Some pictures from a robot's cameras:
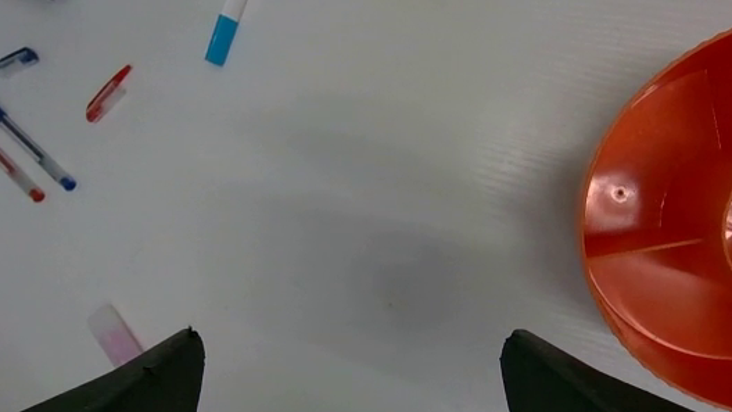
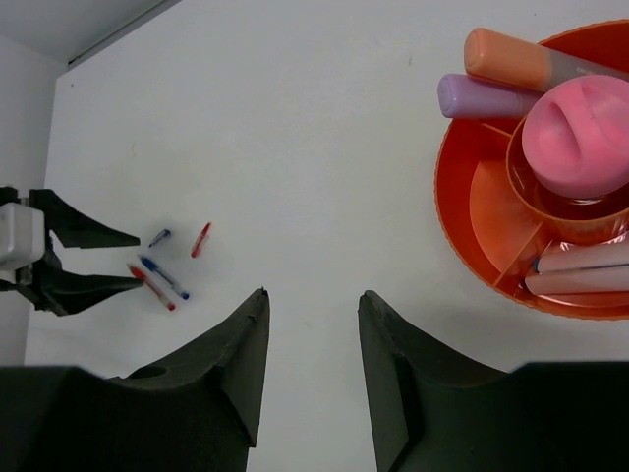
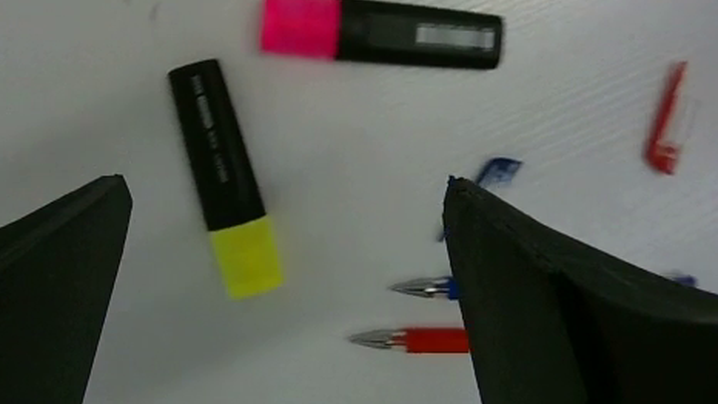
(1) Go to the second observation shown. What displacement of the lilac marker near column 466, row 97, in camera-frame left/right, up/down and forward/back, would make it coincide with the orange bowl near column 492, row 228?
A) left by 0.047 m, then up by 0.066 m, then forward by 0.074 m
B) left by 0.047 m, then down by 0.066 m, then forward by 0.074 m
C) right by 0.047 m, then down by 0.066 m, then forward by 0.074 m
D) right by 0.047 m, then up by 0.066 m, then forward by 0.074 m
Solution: C
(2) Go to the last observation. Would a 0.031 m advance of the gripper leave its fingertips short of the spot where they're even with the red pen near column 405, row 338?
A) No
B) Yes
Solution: A
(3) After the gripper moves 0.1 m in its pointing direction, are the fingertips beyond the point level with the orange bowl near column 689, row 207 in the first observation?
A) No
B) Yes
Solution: B
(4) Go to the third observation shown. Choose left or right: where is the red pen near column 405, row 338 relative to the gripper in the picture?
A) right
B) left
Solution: A
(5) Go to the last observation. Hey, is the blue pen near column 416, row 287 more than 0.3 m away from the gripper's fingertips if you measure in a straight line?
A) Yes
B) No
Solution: B
